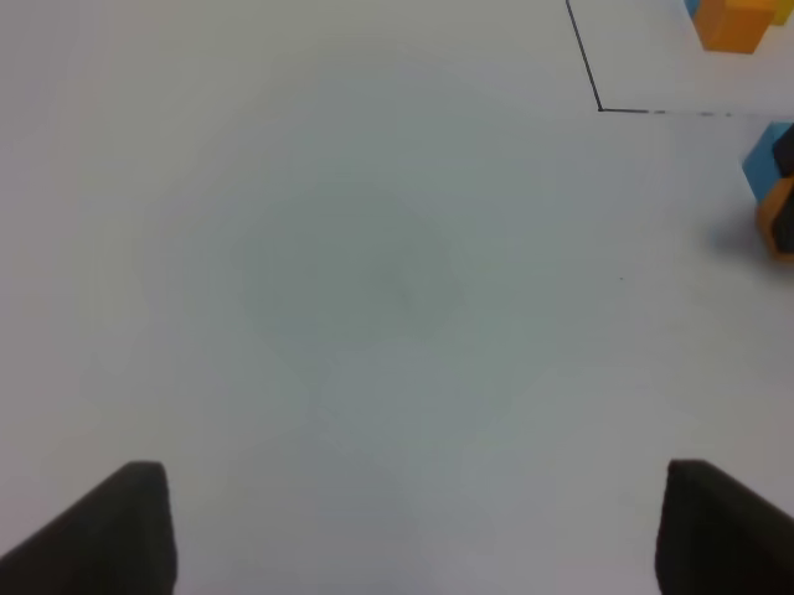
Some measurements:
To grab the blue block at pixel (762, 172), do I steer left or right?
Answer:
right
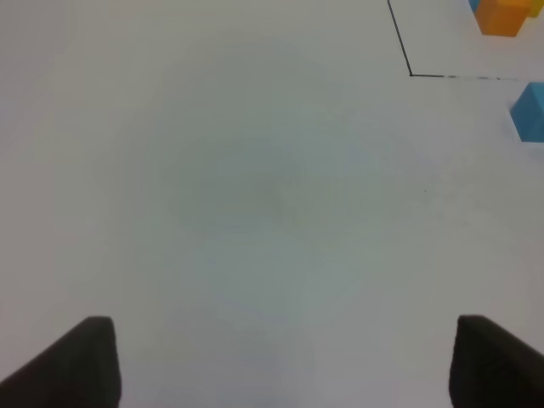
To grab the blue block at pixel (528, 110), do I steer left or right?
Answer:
right
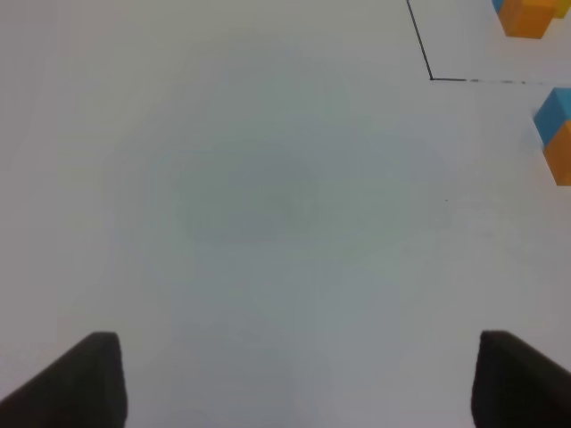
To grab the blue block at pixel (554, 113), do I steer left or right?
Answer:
right
